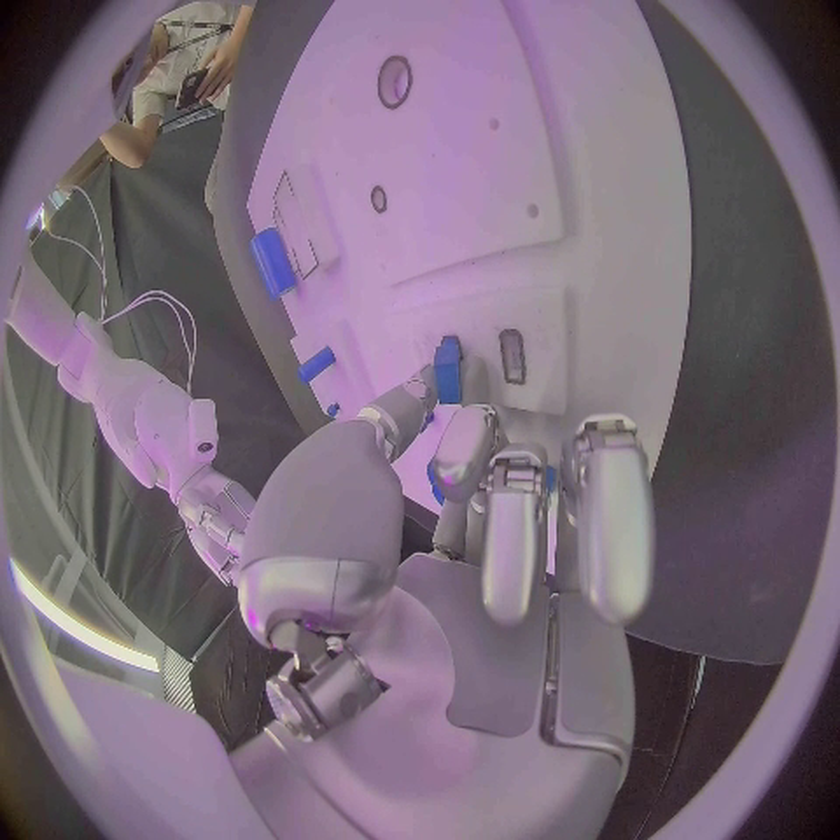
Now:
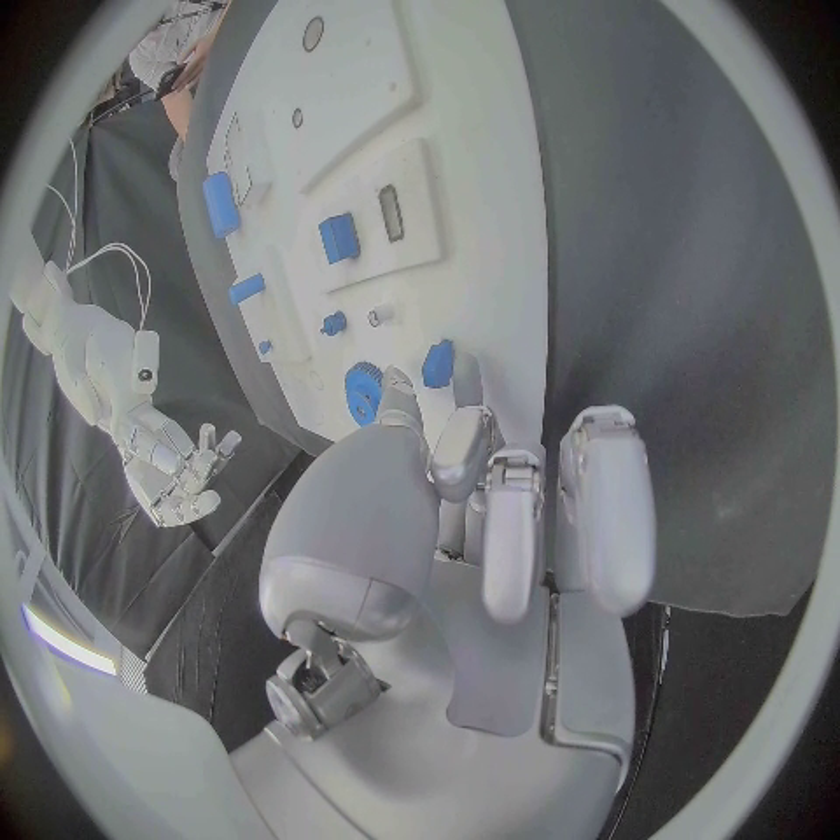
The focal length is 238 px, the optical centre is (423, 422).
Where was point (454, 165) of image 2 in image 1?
[594, 328]
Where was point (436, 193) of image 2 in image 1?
[570, 352]
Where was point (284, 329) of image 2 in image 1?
[358, 405]
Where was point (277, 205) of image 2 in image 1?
[349, 285]
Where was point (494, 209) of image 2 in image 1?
[627, 384]
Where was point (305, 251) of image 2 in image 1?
[389, 343]
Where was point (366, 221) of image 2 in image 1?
[480, 353]
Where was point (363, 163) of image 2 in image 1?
[476, 283]
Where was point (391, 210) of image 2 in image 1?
[515, 356]
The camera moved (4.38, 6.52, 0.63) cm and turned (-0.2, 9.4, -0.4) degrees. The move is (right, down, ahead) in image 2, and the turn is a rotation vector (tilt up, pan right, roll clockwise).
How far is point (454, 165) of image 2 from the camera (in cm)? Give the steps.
Match in image 1: (594, 328)
Lens distortion: too large to triangulate
Depth by eye ≈ 8.7 cm
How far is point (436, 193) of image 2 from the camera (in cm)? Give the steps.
Match in image 1: (570, 352)
Lens distortion: too large to triangulate
Depth by eye ≈ 9.7 cm
